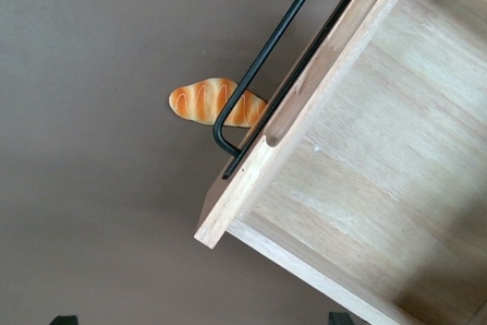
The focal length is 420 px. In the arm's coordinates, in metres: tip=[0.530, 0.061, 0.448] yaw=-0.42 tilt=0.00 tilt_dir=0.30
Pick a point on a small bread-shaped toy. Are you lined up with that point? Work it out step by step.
Small bread-shaped toy: at (208, 100)
Where the gripper would land: (213, 206)
Error right in the image ≈ -0.014 m
Error up in the image ≈ 0.071 m
Image right, in the arm's axes = (cos(yaw), sin(yaw)) = (cos(-0.42), sin(-0.42)) = (0.913, -0.408)
Image up, in the arm's axes = (-sin(yaw), cos(yaw)) = (0.408, 0.913)
Move = error right · image right + error up · image up = -0.014 · (0.913, -0.408) + 0.071 · (0.408, 0.913) = (0.016, 0.071) m
Goal = tip + move = (0.530, 0.061) + (0.016, 0.071) = (0.546, 0.132) m
Distance to move = √(0.016² + 0.071²) = 0.073 m
Lined up (within 0.02 m)? 0.073 ≥ 0.02, so no
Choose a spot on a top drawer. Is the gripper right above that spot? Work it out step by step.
Top drawer: at (403, 148)
Where the gripper would land: (213, 206)
Error right in the image ≈ 0.176 m
Error up in the image ≈ 0.026 m
Image right, in the arm's axes = (cos(yaw), sin(yaw)) = (cos(-0.42), sin(-0.42)) = (0.913, -0.408)
Image up, in the arm's axes = (-sin(yaw), cos(yaw)) = (0.408, 0.913)
Move = error right · image right + error up · image up = 0.176 · (0.913, -0.408) + 0.026 · (0.408, 0.913) = (0.171, -0.048) m
Goal = tip + move = (0.530, 0.061) + (0.171, -0.048) = (0.701, 0.013) m
Distance to move = √(0.171² + (-0.048)²) = 0.178 m
Lined up (within 0.02 m)? 0.178 ≥ 0.02, so no
